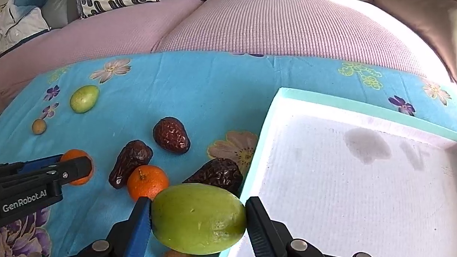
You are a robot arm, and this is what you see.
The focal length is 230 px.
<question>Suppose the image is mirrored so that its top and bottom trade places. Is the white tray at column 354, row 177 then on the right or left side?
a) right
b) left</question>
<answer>a</answer>
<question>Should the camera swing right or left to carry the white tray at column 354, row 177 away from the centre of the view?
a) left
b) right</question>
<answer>a</answer>
